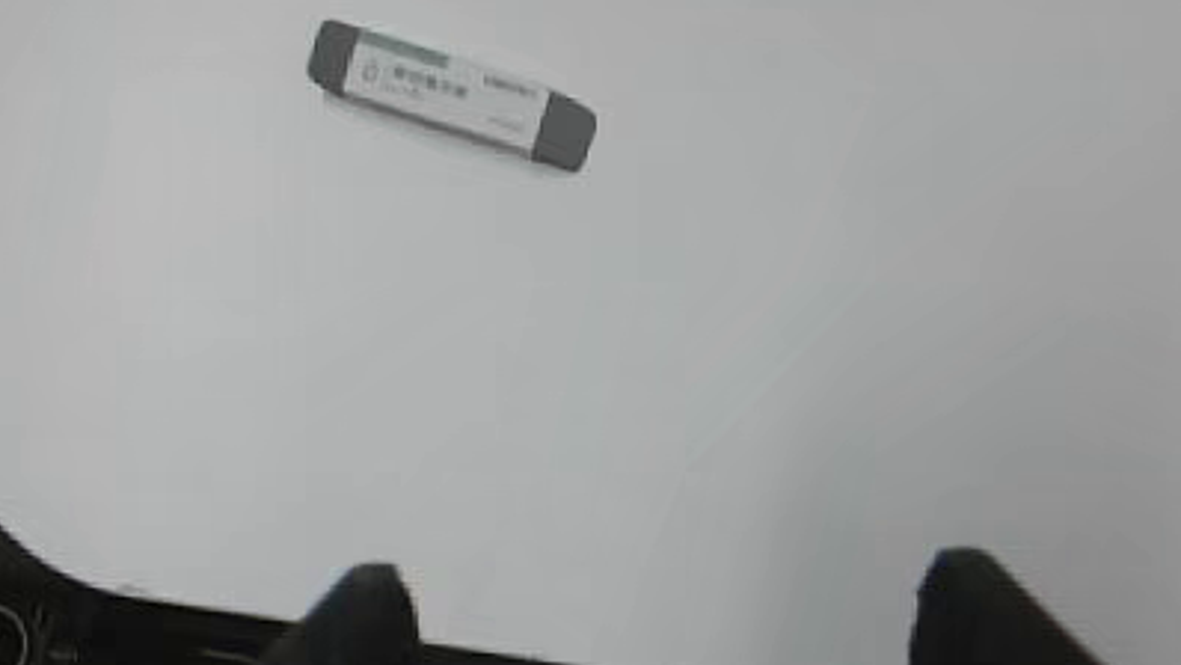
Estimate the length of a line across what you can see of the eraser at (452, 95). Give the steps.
True span ≈ 6.3 cm
Edges: (313, 50), (592, 141)
Span in pixels = √((592 − 313)² + (141 − 50)²) = 293 px
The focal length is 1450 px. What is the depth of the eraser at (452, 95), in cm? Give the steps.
Distance from the camera = focal length × true span / span in pixels = 1450 × 6.3 / 293 = 31.2 cm
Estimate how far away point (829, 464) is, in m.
0.331
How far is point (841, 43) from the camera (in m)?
0.338
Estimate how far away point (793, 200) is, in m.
0.335
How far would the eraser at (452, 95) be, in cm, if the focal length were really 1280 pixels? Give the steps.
Distance from the camera = focal length × true span / span in pixels = 1280 × 6.3 / 293 = 27.5 cm
